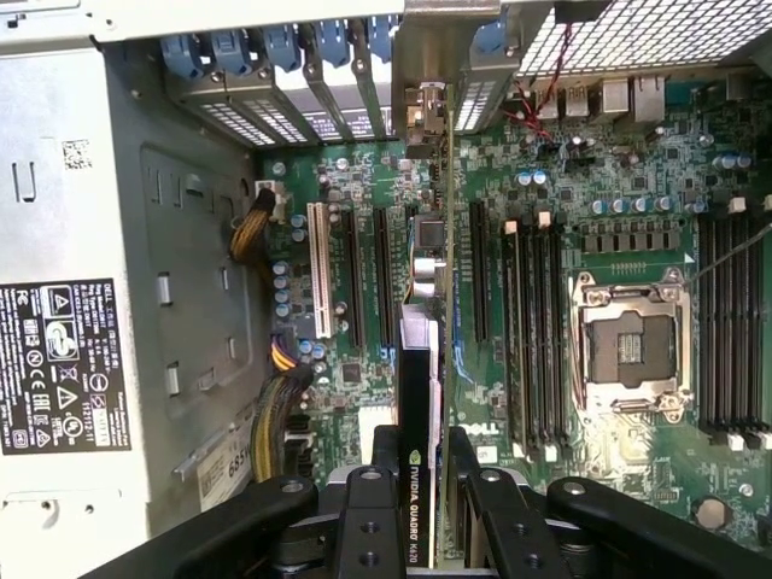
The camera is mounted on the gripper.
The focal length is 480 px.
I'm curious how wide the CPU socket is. About 74 mm
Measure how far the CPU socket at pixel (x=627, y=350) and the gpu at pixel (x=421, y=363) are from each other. About 226 mm
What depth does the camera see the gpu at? About 133 mm
